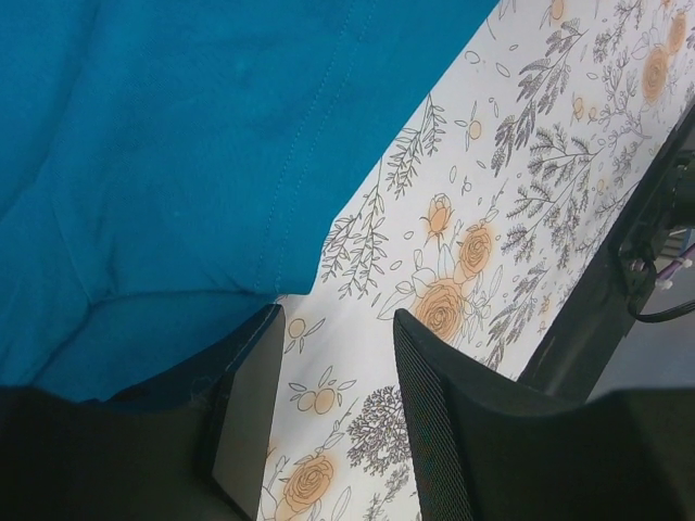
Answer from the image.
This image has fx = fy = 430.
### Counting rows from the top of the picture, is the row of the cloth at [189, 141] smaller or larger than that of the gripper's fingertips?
smaller

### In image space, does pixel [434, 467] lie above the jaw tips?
no

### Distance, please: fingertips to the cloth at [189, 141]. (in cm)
7.3

